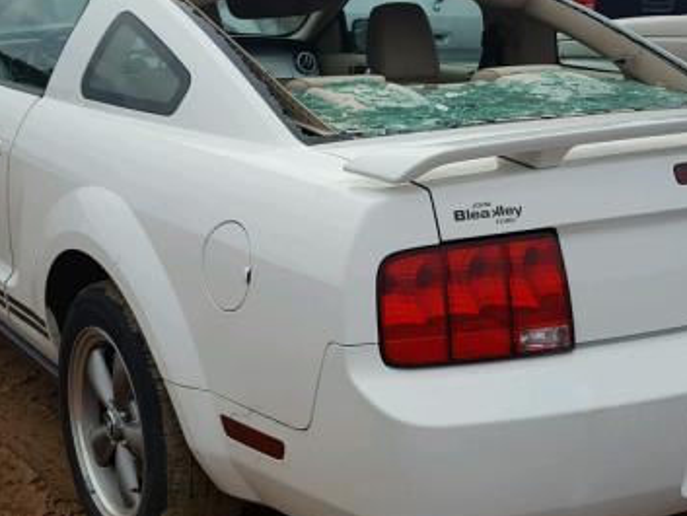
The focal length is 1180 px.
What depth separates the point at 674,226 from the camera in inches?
98.2

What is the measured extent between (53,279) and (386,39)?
1.38m

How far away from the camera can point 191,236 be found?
2.68 m

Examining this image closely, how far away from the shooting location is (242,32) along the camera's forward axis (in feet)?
15.5

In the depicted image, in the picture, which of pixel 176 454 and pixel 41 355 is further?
pixel 41 355

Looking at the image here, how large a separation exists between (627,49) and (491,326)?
1936 millimetres

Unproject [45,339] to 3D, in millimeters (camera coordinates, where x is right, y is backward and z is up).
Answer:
(-872, -3510, -239)

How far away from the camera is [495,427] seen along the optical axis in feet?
7.37

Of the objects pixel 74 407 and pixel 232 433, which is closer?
pixel 232 433

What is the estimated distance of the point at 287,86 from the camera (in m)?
3.39

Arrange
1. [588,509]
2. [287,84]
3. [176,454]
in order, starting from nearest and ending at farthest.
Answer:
[588,509], [176,454], [287,84]

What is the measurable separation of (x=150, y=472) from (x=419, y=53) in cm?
178

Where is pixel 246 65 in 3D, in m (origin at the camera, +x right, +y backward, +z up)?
(-0.24, -2.97, 0.48)

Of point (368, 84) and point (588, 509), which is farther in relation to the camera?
point (368, 84)

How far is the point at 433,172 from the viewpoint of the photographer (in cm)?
237

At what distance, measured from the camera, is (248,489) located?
265cm

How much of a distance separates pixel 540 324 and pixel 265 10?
229cm

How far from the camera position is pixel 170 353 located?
2.71 metres

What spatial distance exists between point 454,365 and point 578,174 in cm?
49

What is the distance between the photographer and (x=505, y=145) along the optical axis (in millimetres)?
2326

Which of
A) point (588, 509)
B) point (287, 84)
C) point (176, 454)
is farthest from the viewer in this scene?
point (287, 84)

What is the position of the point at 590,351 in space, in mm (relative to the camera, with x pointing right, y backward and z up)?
(501, -2387, -189)

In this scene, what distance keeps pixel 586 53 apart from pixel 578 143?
2000 mm
